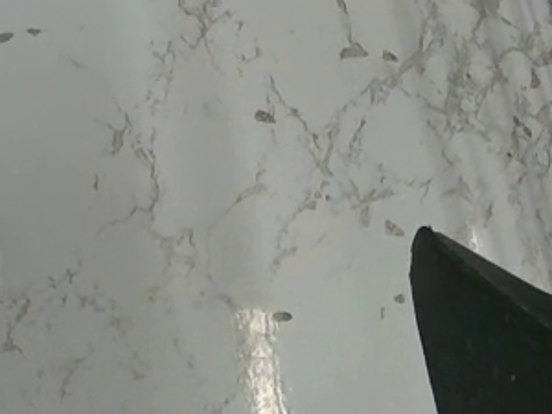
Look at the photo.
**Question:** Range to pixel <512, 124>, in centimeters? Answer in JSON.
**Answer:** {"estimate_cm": 40.3}

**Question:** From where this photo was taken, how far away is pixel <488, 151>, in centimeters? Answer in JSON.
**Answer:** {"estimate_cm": 39.4}

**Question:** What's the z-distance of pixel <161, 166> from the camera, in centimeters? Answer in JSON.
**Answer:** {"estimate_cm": 32.5}

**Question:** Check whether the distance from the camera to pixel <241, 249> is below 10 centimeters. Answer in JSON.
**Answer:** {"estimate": false}

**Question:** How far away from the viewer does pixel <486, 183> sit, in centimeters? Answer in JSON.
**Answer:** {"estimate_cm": 39.1}

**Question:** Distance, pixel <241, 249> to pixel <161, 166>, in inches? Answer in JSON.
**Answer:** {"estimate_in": 2.1}

